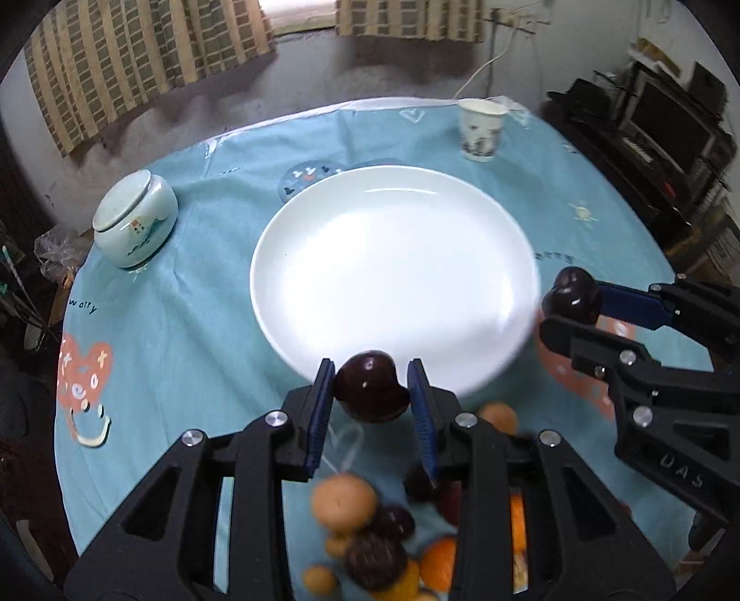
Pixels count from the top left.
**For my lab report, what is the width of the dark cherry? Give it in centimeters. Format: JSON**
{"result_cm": 2.6}

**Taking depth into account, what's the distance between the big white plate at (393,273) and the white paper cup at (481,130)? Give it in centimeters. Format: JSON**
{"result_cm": 24.3}

